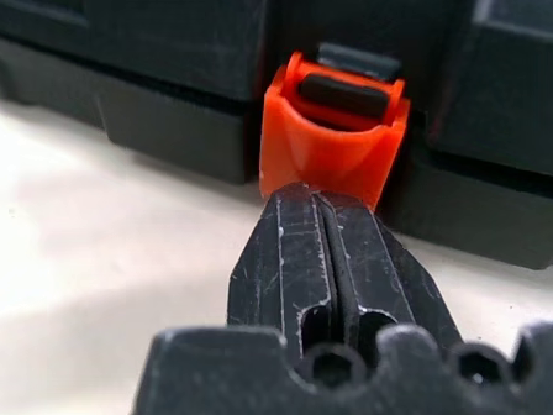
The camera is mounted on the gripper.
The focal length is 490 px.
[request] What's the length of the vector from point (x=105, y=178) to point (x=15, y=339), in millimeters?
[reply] Best guess: 47 millimeters.
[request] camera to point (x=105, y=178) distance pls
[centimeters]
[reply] I'd say 13.0 centimeters.
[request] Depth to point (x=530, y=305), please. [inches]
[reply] 4.5 inches, roughly.
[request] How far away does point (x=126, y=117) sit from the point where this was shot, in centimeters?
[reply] 11.7 centimeters or so.
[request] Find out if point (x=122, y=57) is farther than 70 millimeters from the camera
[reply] yes
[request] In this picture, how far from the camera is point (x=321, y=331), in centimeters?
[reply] I'd say 6.1 centimeters.
